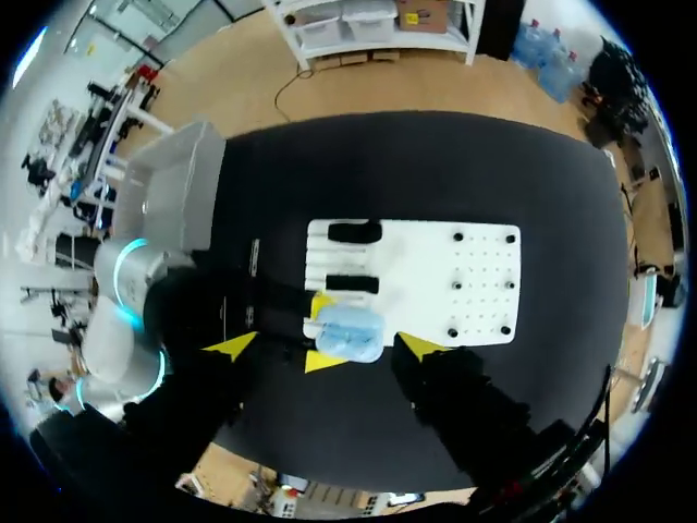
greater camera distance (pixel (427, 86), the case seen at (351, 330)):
pixel (427, 86)
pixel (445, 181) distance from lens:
28 centimeters
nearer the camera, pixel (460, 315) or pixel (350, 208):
pixel (460, 315)
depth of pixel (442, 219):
28 centimeters
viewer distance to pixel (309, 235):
31 centimeters
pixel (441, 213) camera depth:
28 centimeters
